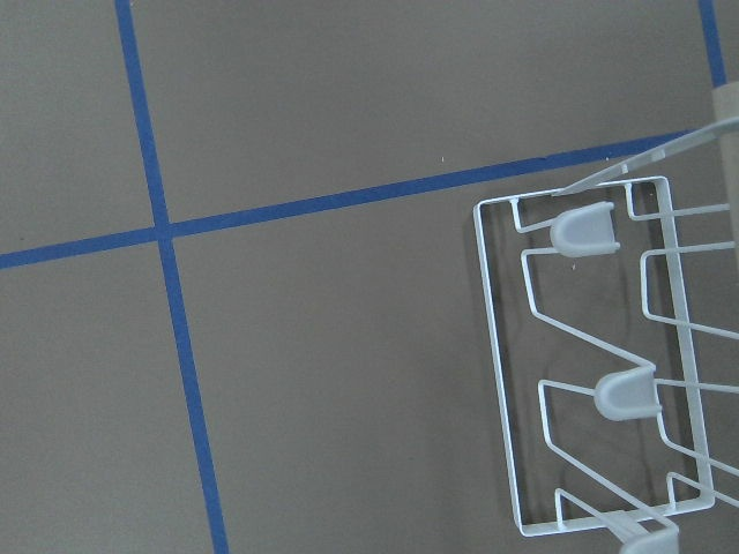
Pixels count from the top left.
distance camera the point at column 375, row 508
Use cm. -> approximately 37.3 cm
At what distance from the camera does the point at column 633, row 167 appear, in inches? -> approximately 14.8 in
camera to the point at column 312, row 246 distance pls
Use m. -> approximately 0.374 m
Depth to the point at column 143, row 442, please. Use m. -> approximately 0.374 m
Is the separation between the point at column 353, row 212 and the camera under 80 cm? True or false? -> true
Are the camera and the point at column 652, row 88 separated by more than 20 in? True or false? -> false
